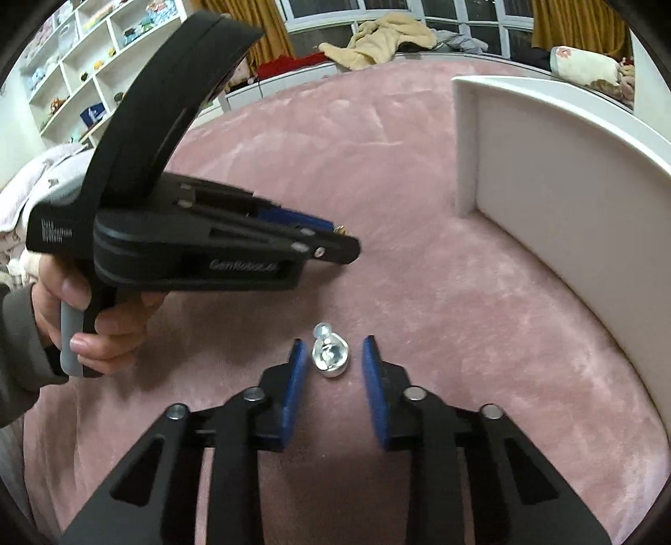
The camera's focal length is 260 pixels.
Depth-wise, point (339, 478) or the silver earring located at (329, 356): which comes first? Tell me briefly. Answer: Closer: point (339, 478)
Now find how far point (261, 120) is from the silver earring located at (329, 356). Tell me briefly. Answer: I'd say 42.5 centimetres.
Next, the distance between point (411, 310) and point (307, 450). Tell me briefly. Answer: Just about 8.5 centimetres.
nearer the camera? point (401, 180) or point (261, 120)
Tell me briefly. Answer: Closer: point (401, 180)
